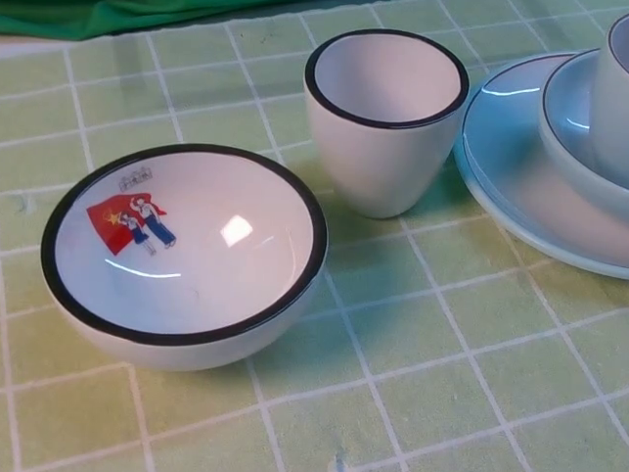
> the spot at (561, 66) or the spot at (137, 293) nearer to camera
The spot at (137, 293) is closest.
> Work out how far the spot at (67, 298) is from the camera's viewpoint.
Close to 13.7 inches.
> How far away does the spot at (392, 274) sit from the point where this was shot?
Close to 16.7 inches.
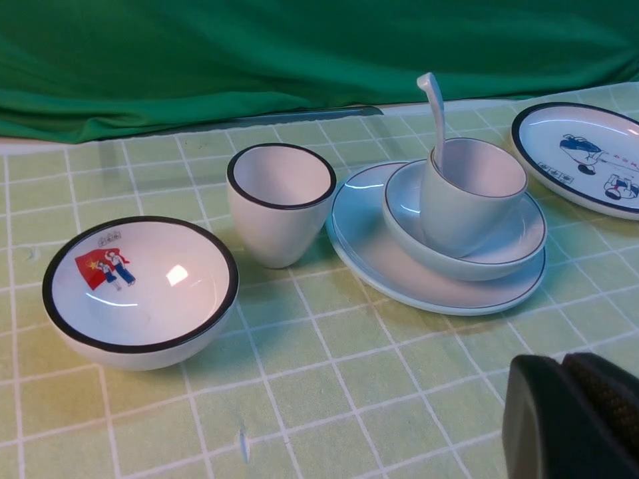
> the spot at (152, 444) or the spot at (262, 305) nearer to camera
The spot at (152, 444) is closest.
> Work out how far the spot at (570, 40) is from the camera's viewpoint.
Close to 27.7 inches.
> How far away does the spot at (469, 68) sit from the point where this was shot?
Close to 26.8 inches.
